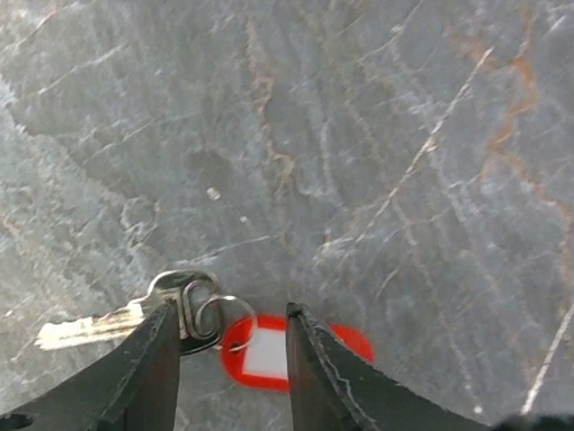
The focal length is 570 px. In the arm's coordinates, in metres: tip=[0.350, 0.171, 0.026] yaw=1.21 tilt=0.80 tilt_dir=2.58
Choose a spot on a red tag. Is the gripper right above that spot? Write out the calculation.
Red tag: at (254, 360)
Going straight down, the gripper lands at: (220, 300)
Error right in the image ~ 0.010 m
Error up in the image ~ -0.018 m
Image right, in the arm's axes = (cos(yaw), sin(yaw)) = (cos(1.21), sin(1.21)) = (0.353, 0.936)
Image up, in the arm's axes = (-sin(yaw), cos(yaw)) = (-0.936, 0.353)
Move = error right * image right + error up * image up = 0.010 * (0.353, 0.936) + (-0.018) * (-0.936, 0.353) = (0.020, 0.003) m
New position = tip + move = (0.350, 0.171) + (0.020, 0.003) = (0.370, 0.174) m
Distance to move = sqrt(0.020**2 + 0.003**2) = 0.02022 m
Lined up (within 0.02 m)? 0.02022 >= 0.02, so no
